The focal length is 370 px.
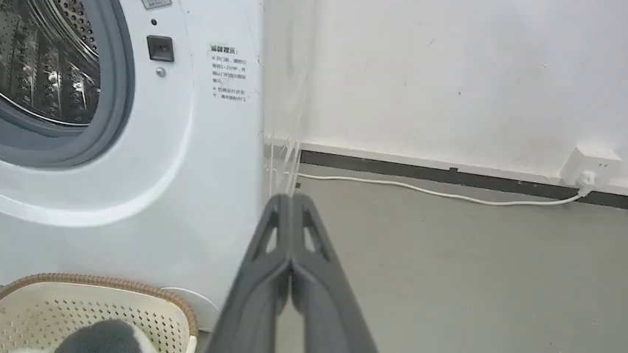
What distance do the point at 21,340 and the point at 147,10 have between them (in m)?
0.52

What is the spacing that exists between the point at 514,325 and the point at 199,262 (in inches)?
23.18

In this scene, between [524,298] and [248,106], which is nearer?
[248,106]

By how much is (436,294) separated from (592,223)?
0.51 meters

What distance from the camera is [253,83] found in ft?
1.00

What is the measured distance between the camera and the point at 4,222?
463 millimetres

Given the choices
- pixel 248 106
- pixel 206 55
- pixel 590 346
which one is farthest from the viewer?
pixel 590 346

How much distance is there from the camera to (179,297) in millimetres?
471

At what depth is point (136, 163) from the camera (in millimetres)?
394

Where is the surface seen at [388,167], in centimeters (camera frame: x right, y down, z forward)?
(18.8, -2.4, 96.0)

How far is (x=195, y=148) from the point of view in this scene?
13.73 inches

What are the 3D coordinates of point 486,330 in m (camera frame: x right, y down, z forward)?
(0.308, 0.277, 0.670)

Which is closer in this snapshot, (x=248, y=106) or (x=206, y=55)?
(x=206, y=55)

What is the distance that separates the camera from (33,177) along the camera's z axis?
42.9cm

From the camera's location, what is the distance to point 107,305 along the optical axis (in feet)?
1.64

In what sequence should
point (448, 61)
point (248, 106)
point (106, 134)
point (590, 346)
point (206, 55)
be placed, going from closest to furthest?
point (206, 55) < point (248, 106) < point (106, 134) < point (590, 346) < point (448, 61)

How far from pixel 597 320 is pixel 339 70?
71.7cm

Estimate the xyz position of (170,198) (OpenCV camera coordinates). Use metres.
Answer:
(-0.162, 0.024, 0.392)

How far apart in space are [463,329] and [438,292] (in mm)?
79

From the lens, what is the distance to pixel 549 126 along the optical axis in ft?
2.86

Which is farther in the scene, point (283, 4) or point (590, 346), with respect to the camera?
point (590, 346)

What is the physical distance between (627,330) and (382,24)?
0.76m

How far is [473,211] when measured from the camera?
91.5cm
